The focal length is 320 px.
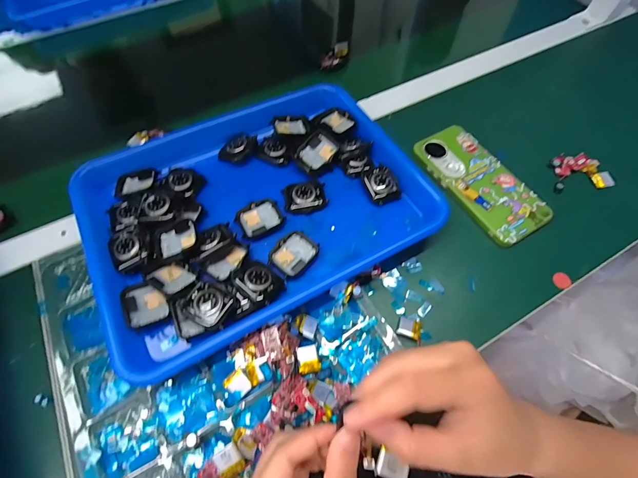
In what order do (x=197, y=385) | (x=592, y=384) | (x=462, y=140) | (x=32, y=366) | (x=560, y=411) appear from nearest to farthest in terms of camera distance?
(x=197, y=385) < (x=32, y=366) < (x=462, y=140) < (x=592, y=384) < (x=560, y=411)

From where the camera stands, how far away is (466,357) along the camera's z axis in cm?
19.7

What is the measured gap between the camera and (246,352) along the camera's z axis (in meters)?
0.28

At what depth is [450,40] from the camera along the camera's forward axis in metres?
1.05

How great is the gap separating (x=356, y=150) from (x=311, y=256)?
13.7 cm

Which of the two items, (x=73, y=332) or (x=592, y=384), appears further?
(x=592, y=384)

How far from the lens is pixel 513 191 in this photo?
1.190ft

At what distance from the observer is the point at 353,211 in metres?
0.34

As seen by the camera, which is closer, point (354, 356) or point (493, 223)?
point (354, 356)

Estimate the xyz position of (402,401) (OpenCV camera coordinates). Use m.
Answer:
(0.046, 0.090, 0.179)

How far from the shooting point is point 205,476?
24.1cm

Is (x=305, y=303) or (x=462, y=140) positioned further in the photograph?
(x=462, y=140)

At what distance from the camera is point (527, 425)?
0.674 ft

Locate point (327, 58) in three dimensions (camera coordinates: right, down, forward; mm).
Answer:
(13, -269, 481)

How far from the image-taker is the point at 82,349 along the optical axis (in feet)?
0.95

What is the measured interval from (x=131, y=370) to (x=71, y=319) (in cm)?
10.6

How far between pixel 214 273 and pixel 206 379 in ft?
0.30

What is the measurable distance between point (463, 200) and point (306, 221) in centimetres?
17.8

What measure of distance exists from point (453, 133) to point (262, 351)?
0.34 meters

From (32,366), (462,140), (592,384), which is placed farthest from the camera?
(592,384)

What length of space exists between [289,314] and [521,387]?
0.59 m

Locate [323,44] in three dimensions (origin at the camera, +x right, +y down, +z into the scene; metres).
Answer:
(0.024, -1.087, 1.803)

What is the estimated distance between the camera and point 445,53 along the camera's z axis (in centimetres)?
105.1
